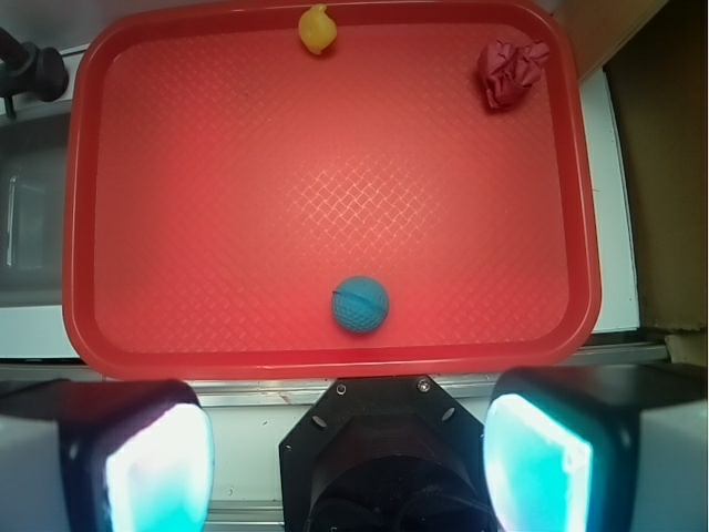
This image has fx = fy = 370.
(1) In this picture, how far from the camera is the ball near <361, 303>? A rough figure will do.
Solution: Roughly 0.27 m from the viewpoint.
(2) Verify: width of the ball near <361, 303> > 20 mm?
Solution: Yes.
